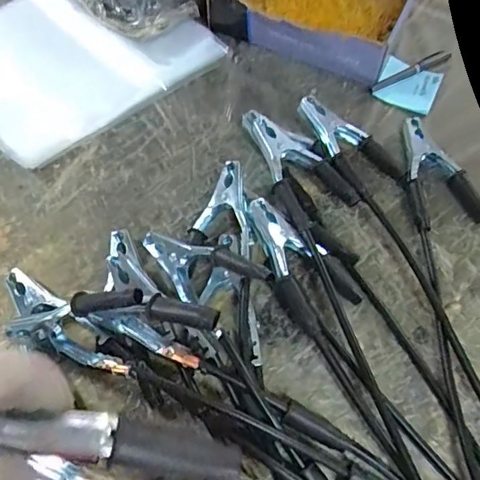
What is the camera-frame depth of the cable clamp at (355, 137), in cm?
57.2
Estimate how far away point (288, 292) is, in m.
0.476
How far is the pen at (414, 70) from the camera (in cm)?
64.1
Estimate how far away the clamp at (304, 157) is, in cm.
55.4
